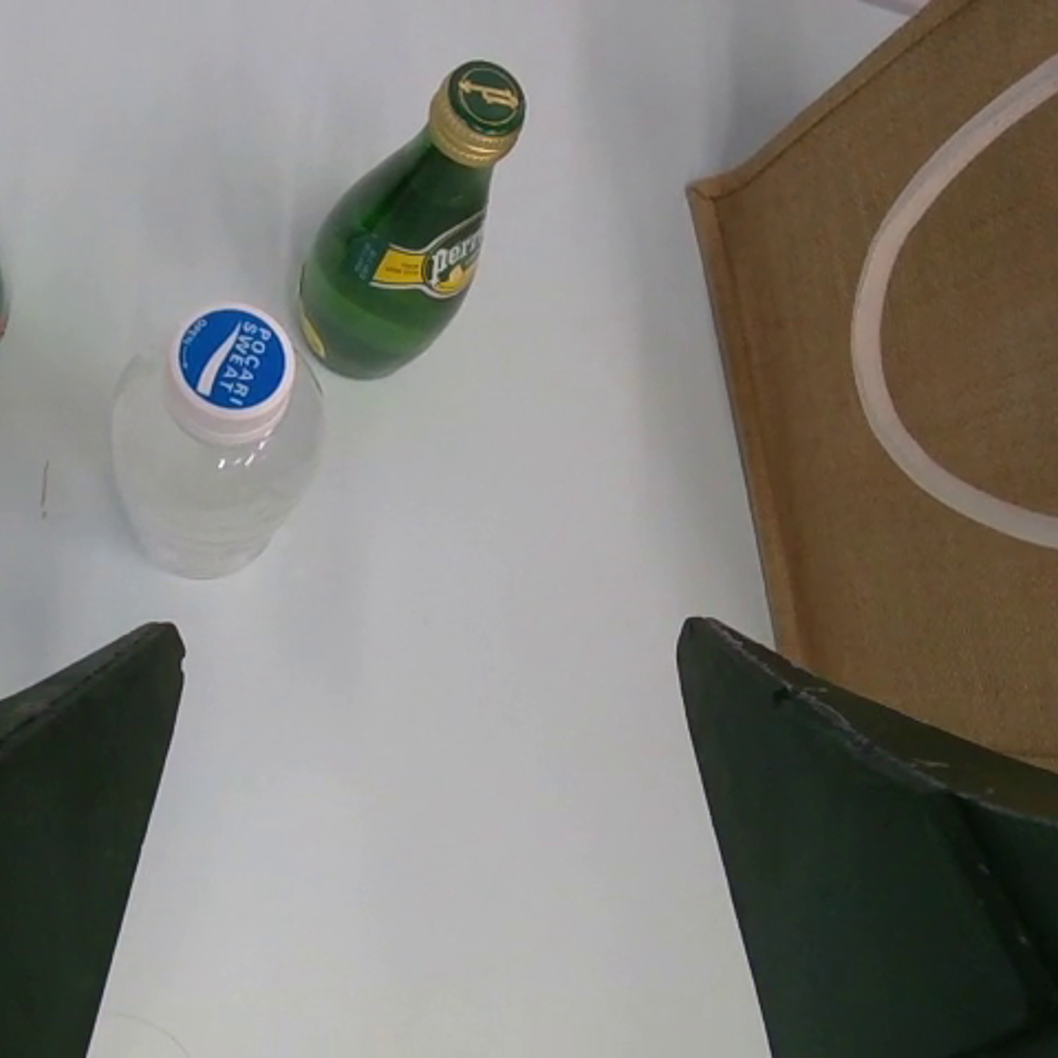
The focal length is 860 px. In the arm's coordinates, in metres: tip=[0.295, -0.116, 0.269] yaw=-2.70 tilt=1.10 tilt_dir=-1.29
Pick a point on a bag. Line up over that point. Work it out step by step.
Bag: pixel (959, 463)
Going straight down, the gripper lands at: (266, 677)
Error right in the picture ≈ 0.259 m
Error up in the picture ≈ 0.083 m
Picture right, in the arm's axes = (cos(yaw), sin(yaw)) = (cos(-2.70), sin(-2.70)) = (-0.904, -0.427)
Picture up, in the arm's axes = (-sin(yaw), cos(yaw)) = (0.427, -0.904)
Move = error right × picture right + error up × picture up = 0.259 × (-0.904, -0.427) + 0.083 × (0.427, -0.904) = (-0.199, -0.186) m
Goal = tip + move = (0.295, -0.116) + (-0.199, -0.186) = (0.096, -0.302) m
Distance to move = √((-0.199)² + (-0.186)²) = 0.272 m
Already lined up (within 0.02 m)? 0.272 ≥ 0.02, so no
